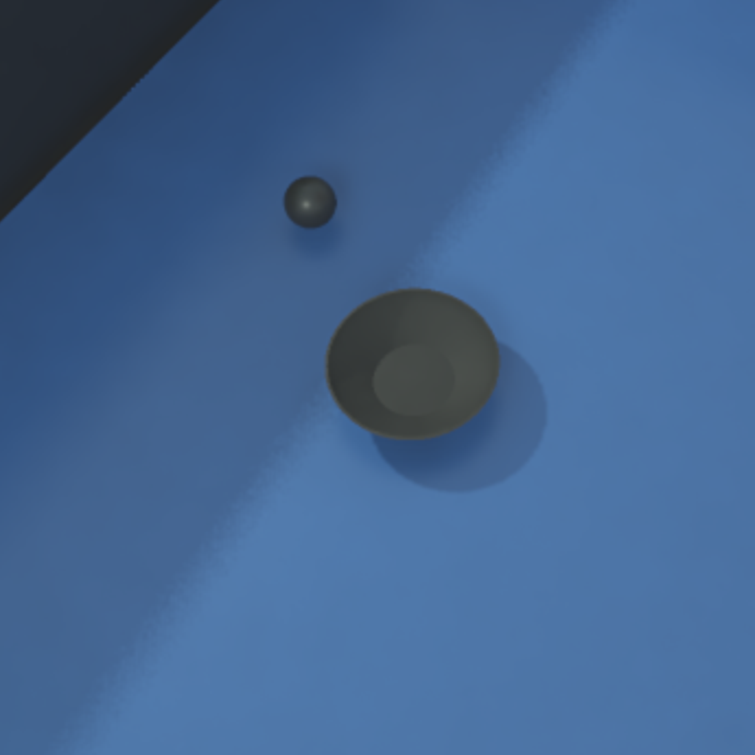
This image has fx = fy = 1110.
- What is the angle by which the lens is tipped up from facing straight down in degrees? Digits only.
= 29
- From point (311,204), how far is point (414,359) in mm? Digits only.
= 202
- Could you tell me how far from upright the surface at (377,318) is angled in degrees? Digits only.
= 47
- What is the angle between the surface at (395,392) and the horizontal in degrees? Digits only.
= 0
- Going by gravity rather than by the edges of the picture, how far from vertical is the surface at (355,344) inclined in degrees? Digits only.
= 49
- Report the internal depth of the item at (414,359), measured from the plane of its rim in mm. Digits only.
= 37
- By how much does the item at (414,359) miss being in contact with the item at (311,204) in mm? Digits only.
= 123
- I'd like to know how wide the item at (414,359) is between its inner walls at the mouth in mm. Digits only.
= 164
